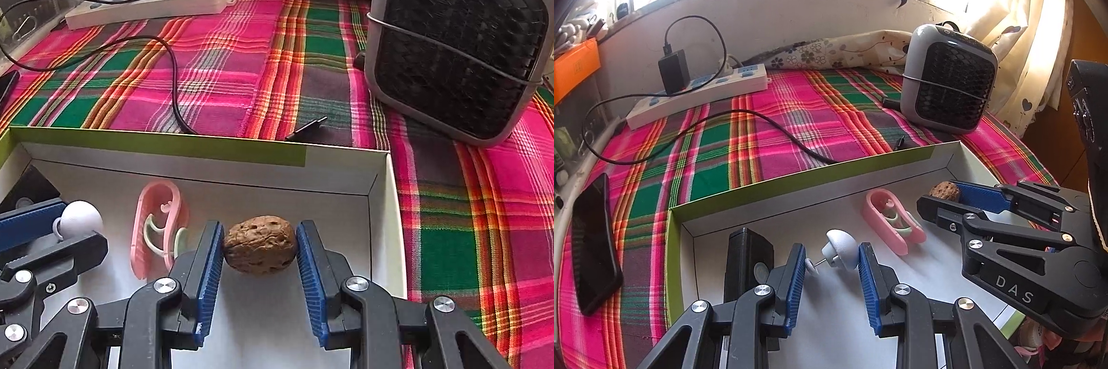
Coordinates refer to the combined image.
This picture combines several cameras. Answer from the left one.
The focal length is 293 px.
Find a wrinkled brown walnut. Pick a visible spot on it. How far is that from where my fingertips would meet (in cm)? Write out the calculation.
Where the fingertips would meet: pixel (259, 236), depth ≈ 12.9 cm
Wrinkled brown walnut: pixel (260, 249), depth ≈ 10.5 cm
Forward = object depth - fingertip depth = 10.5 - 12.9 = -2.4 cm
Right of the fingertips ≈ 0.0 cm
Down from the fingertips ≈ -0.2 cm
Distance = √(forward² + right² + down²) = √((-2.4)² + 0.0² + (-0.2)²) = 2.4 cm
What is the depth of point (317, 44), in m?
0.251
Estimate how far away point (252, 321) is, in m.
0.109
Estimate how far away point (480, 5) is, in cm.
10.3
